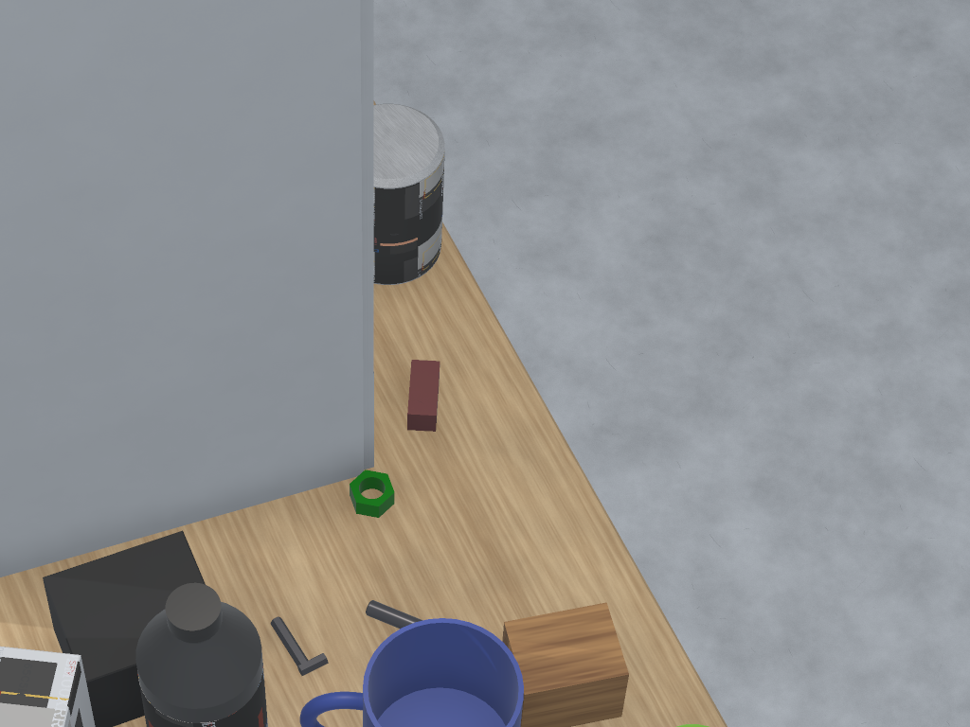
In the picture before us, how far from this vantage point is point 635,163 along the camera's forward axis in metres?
2.50

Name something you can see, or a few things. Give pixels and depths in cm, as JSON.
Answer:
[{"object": "hex key", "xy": [296, 648], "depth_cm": 145.2}, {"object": "nut", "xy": [370, 483], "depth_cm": 152.6}]

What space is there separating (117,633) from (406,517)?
21.8 cm

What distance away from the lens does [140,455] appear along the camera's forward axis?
1.43 m

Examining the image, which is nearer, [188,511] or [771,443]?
[188,511]

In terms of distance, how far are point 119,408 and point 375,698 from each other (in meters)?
0.23

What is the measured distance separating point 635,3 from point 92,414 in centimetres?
139.1

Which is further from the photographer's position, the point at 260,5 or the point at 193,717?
the point at 193,717

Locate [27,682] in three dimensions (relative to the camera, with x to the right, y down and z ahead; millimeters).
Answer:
(-243, 170, 1265)

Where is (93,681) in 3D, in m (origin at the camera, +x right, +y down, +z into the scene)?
(-0.226, 0.183, 1.372)

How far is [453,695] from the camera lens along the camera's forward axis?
1.44 metres

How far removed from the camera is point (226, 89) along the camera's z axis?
1.21 m

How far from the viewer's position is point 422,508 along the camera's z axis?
5.001ft

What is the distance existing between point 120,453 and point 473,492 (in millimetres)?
239

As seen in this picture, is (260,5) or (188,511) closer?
(260,5)

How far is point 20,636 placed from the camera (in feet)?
4.78

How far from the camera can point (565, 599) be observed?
1488 millimetres

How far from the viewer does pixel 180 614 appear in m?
1.28
